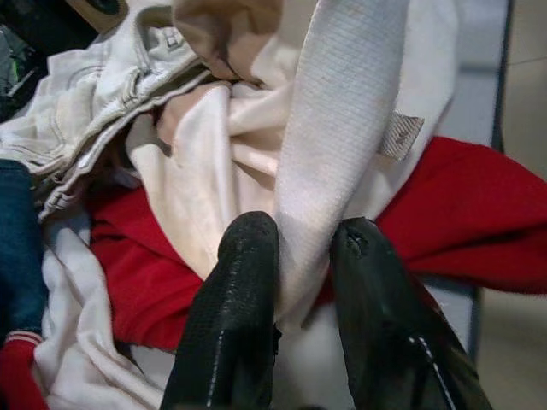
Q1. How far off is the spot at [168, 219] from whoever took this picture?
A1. Roughly 15.9 cm from the viewpoint.

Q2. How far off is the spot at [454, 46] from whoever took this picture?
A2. Roughly 17.0 cm from the viewpoint.

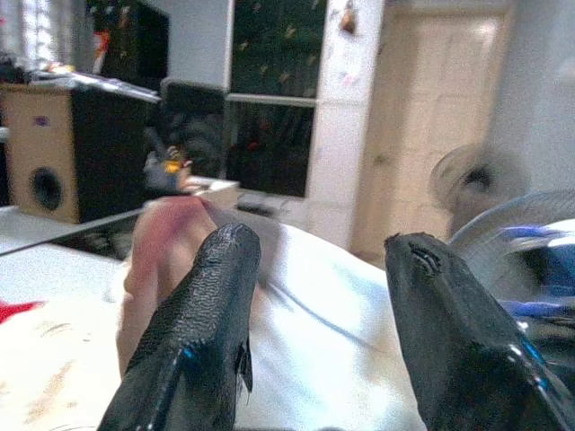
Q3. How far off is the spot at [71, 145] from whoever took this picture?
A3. Roughly 86.9 cm from the viewpoint.

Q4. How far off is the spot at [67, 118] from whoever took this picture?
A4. Roughly 85.5 cm from the viewpoint.

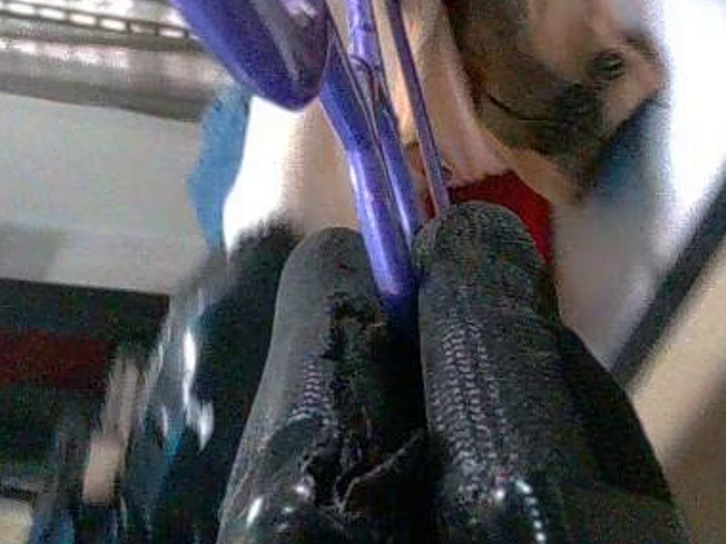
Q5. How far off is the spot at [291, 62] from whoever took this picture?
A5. Roughly 5.8 cm from the viewpoint.

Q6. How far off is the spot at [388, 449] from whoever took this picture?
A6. Roughly 6.4 cm from the viewpoint.

